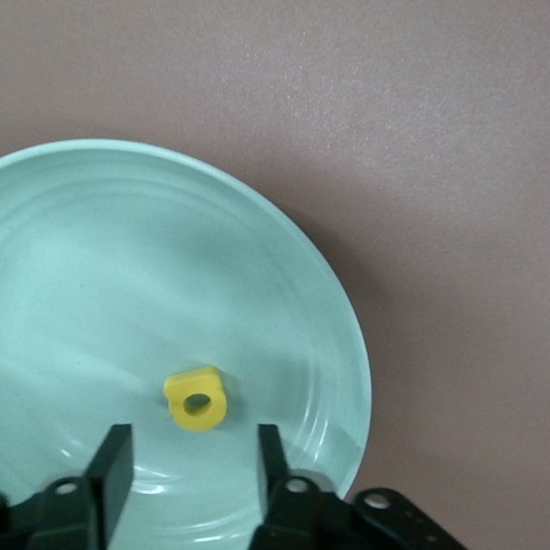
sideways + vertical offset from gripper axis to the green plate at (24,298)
2.9 in left / 2.0 in up
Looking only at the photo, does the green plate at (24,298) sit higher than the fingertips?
yes
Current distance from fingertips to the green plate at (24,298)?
3.7 in
